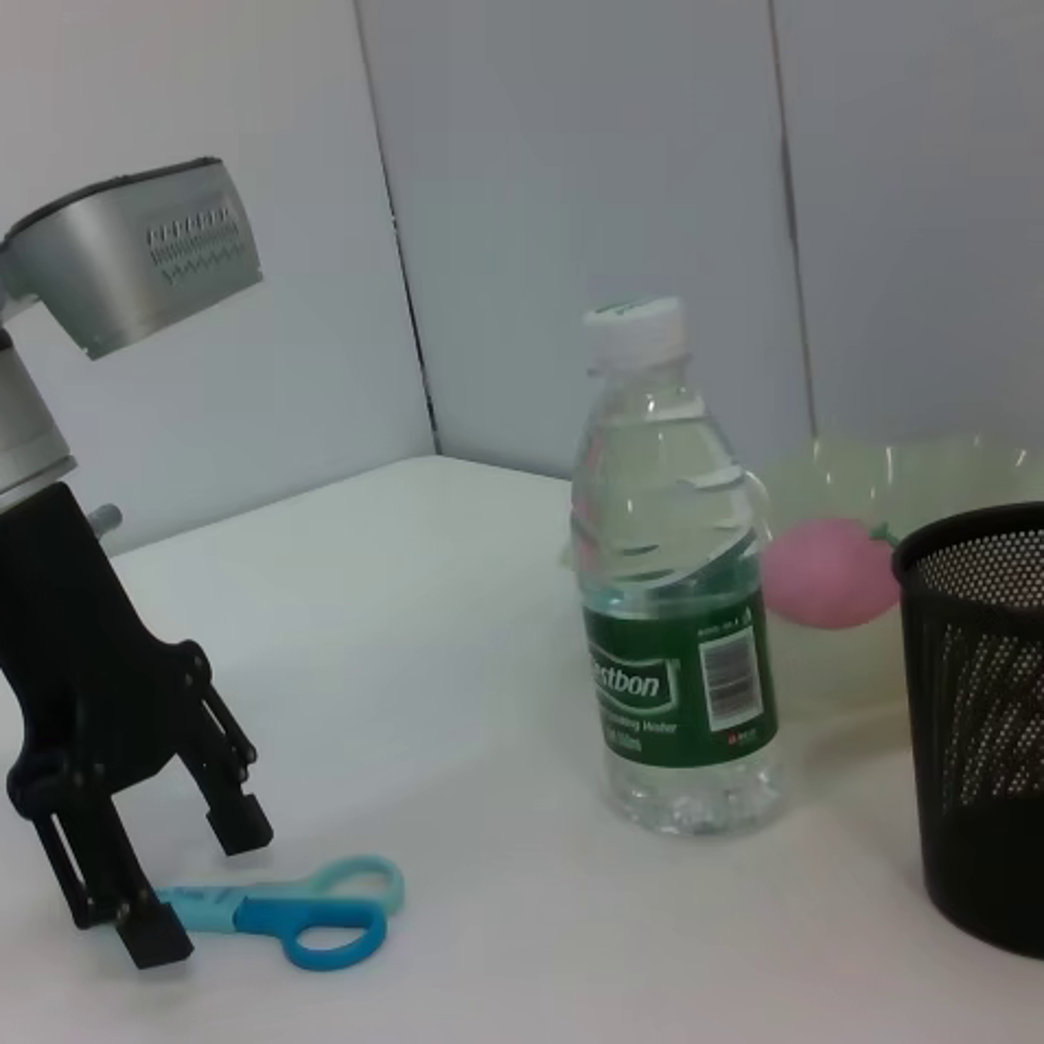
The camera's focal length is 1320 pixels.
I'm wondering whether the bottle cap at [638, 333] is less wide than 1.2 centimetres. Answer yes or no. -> no
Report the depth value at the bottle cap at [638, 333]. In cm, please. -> 41.3
